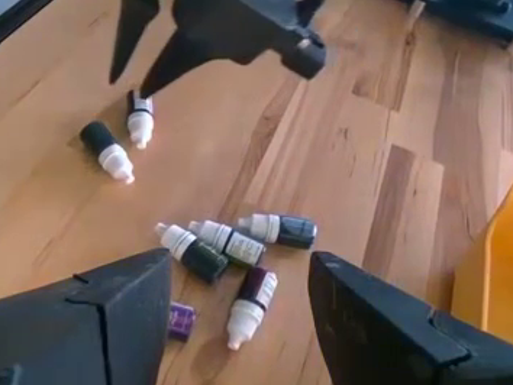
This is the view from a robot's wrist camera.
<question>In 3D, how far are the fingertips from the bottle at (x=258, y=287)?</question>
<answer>The fingertips are 163mm from the bottle at (x=258, y=287).</answer>
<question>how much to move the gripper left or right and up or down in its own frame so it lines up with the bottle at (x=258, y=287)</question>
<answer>It's 21mm right and 90mm down.</answer>
